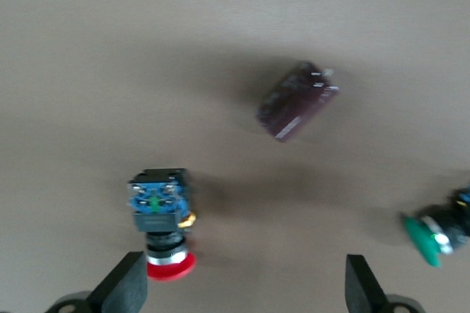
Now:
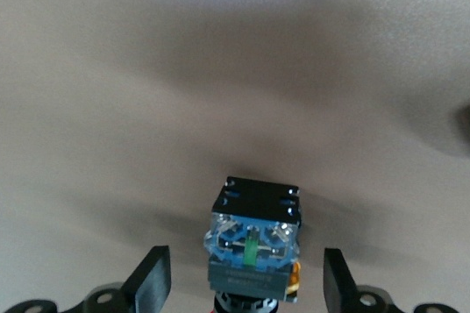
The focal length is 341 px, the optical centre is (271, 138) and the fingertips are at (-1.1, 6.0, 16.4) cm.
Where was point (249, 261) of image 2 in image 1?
[154, 209]
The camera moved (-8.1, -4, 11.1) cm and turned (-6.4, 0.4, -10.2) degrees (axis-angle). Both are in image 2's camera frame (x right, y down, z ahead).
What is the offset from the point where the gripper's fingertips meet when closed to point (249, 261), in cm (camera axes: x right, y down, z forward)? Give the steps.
In image 1: (154, 209)
Lens distortion: small
Corrected for the turn = (154, 209) rotated by (6.4, -0.4, 10.2) degrees = (146, 149)
Parallax in y = 149 − 261 = -112 px
Pixels from centre = 149 − 138 = 11 px
Depth = (focal length × move down − pixels from centre × move ahead) / parallax = (341 × (-4) − 11 × 11.1) / (-112) = (-1364 − 122.1) / (-112) = -1486.1 / (-112) = 13.3 cm
Right of the camera = (x − centre x) × depth / focal length = (249 − 271) × 13.3 / 341 = -0.9 cm
Down from the camera = (y − centre y) × depth / focal length = (261 − 138) × 13.3 / 341 = 4.8 cm
From the fingertips = (right, down, depth) − fingertips = (-0.9, 4.8, 13.3) − (-1.1, 6.0, 16.4) = (0.2, -1.2, -3.1) cm
Would closing now pinch that exact spot? maybe
